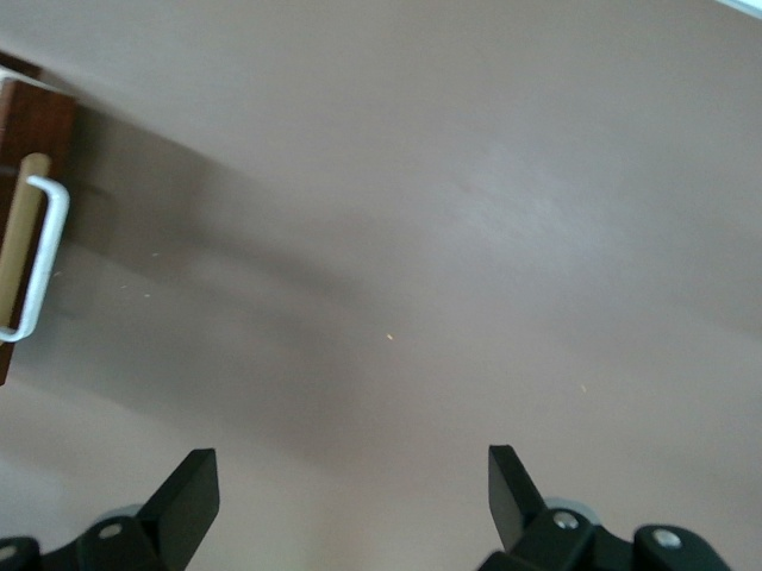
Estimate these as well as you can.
Input: Sideways and up-down adjustment to point the claw at the handle?
Output: Left: 29.1 centimetres, up: 10.0 centimetres.
Input: How much approach distance remains between the fingertips and the handle?
Output: Roughly 27.7 centimetres.
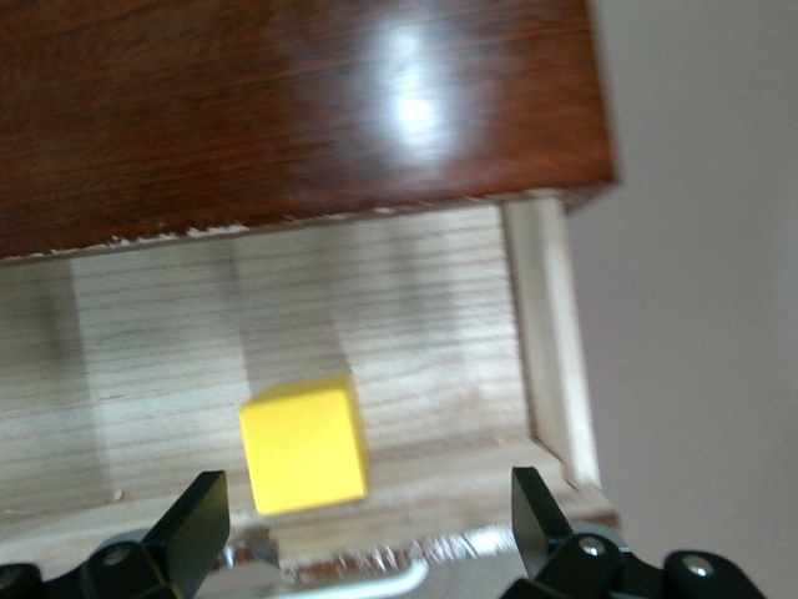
Input: Sideways and up-down adjustment to point the claw at the drawer at pixel <134, 352>?
Output: Left: 13.2 centimetres, up: 2.1 centimetres.
Input: How much approach distance remains between the fingertips and the drawer at pixel <134, 352>?
Output: Roughly 9.8 centimetres.
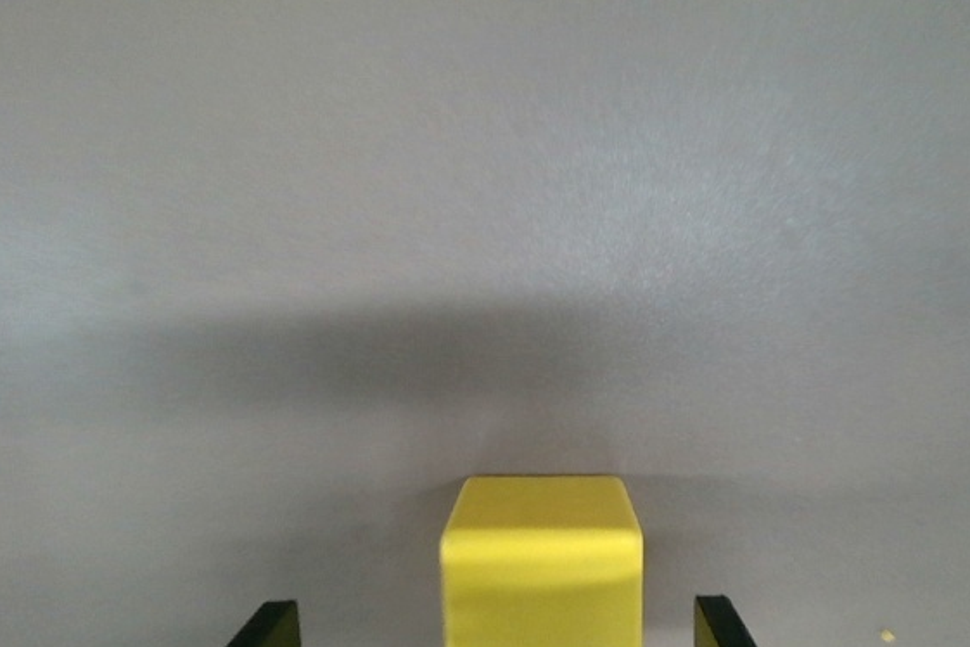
Input: Sideways and up-down adjustment to point the claw at the yellow block?
Output: Right: 1.0 centimetres, up: 1.7 centimetres.
